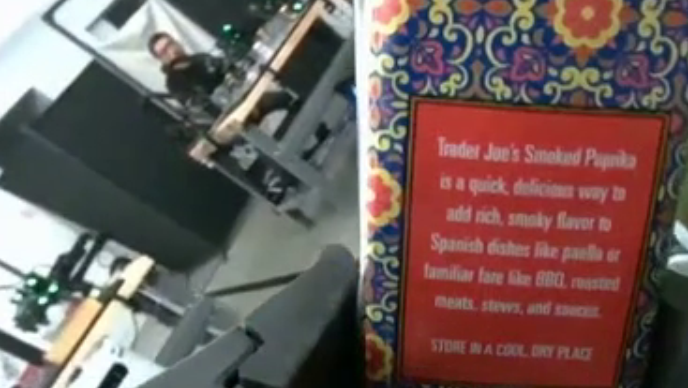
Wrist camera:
| shallower of pixel (299, 313) and pixel (209, 298) | pixel (299, 313) |
| the red-lidded patterned paprika tin at pixel (538, 167) → pixel (209, 298) length | 2.76 m |
| sensor-to-red-lidded patterned paprika tin at pixel (538, 167) distance | 0.07 m |
| pixel (64, 321) camera distance | 2.77 m |
| farthest of pixel (188, 338) and pixel (38, 216) | pixel (38, 216) |
